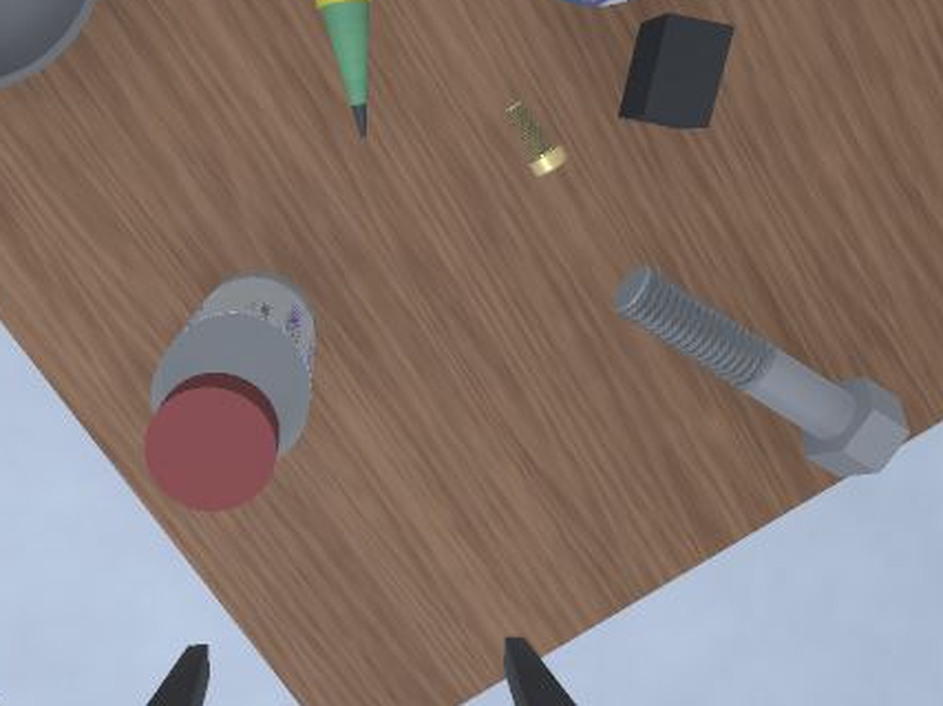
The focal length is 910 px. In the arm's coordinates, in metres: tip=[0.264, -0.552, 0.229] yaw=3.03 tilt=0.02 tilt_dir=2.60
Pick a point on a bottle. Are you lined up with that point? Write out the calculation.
Bottle: at (232, 393)
Going straight down, the gripper lands at: (344, 385)
Gap right in the image ≈ -0.025 m
Gap up in the image ≈ 0.035 m
Image right, in the arm's axes = (cos(yaw), sin(yaw)) = (cos(3.03), sin(3.03)) = (-0.994, 0.111)
Image up, in the arm's axes = (-sin(yaw), cos(yaw)) = (-0.111, -0.994)
Move = gap right × image right + gap up × image up = -0.025 × (-0.994, 0.111) + 0.035 × (-0.111, -0.994) = (0.021, -0.038) m
New position = tip + move = (0.264, -0.552) + (0.021, -0.038) = (0.285, -0.590) m
Length of the move = √(0.021² + (-0.038)²) = 0.043 m
Lined up (within 0.02 m)? 0.043 ≥ 0.02, so no
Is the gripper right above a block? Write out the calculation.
Block: at (676, 71)
Going straight down, the gripper lands at: (344, 385)
Gap right in the image ≈ 0.109 m
Gap up in the image ≈ 0.110 m
Image right, in the arm's axes = (cos(yaw), sin(yaw)) = (cos(3.03), sin(3.03)) = (-0.994, 0.111)
Image up, in the arm's axes = (-sin(yaw), cos(yaw)) = (-0.111, -0.994)
Move = gap right × image right + gap up × image up = 0.109 × (-0.994, 0.111) + 0.110 × (-0.111, -0.994) = (-0.121, -0.097) m
New position = tip + move = (0.264, -0.552) + (-0.121, -0.097) = (0.143, -0.649) m
Length of the move = √((-0.121)² + (-0.097)²) = 0.155 m
Lined up (within 0.02 m)? 0.155 ≥ 0.02, so no
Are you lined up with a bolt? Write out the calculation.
Bolt: at (535, 140)
Going straight down, the gripper lands at: (344, 385)
Gap right in the image ≈ 0.068 m
Gap up in the image ≈ 0.089 m
Image right, in the arm's axes = (cos(yaw), sin(yaw)) = (cos(3.03), sin(3.03)) = (-0.994, 0.111)
Image up, in the arm's axes = (-sin(yaw), cos(yaw)) = (-0.111, -0.994)
Move = gap right × image right + gap up × image up = 0.068 × (-0.994, 0.111) + 0.089 × (-0.111, -0.994) = (-0.077, -0.081) m
New position = tip + move = (0.264, -0.552) + (-0.077, -0.081) = (0.187, -0.633) m
Length of the move = √((-0.077)² + (-0.081)²) = 0.112 m
Lined up (within 0.02 m)? 0.112 ≥ 0.02, so no
